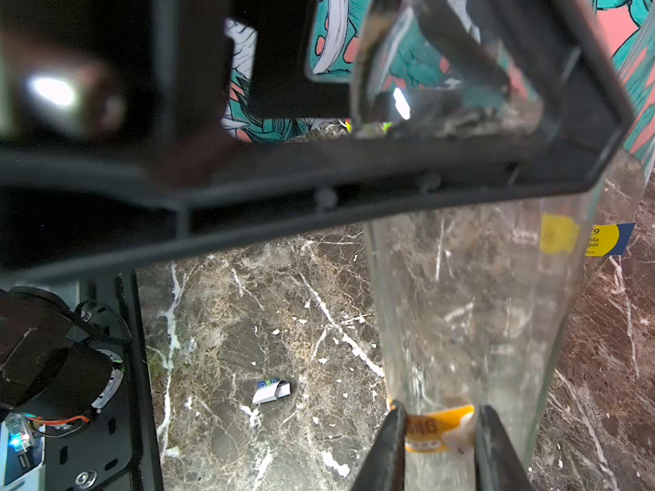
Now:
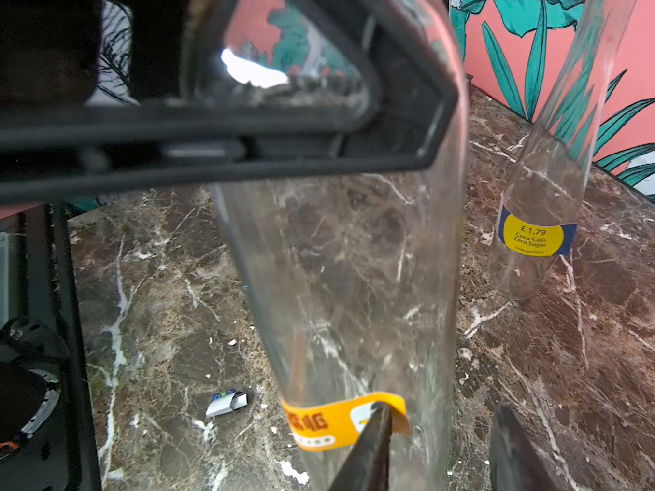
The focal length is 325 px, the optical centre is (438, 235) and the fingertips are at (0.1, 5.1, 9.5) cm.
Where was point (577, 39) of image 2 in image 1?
[649, 21]
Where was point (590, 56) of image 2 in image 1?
out of view
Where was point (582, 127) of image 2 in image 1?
[641, 118]
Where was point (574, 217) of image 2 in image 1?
[629, 214]
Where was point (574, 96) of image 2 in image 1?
[632, 84]
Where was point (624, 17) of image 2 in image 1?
out of view
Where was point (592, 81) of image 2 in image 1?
out of view
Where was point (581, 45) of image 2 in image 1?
[652, 28]
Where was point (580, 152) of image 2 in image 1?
[637, 144]
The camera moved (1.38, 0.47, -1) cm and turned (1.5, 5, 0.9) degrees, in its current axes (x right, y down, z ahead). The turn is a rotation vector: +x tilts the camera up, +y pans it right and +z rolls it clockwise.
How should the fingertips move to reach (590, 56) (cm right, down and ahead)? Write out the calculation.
In image 1: out of view, so can't triangulate
Depth ≈ 20.9 cm
Right of the camera ≈ 9.8 cm
Down from the camera ≈ -10.8 cm
Offset = (right, down, depth) − fingertips = (9.8, -10.8, 20.9) − (0.1, 5.1, 9.5) = (9.7, -15.9, 11.4) cm
Between the fingers? no
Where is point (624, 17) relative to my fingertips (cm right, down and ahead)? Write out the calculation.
In image 1: out of view, so can't triangulate
Depth ≈ 19.0 cm
Right of the camera ≈ 10.9 cm
Down from the camera ≈ -12.0 cm
Offset = (right, down, depth) − fingertips = (10.9, -12.0, 19.0) − (0.1, 5.1, 9.5) = (10.8, -17.1, 9.5) cm
Between the fingers? no
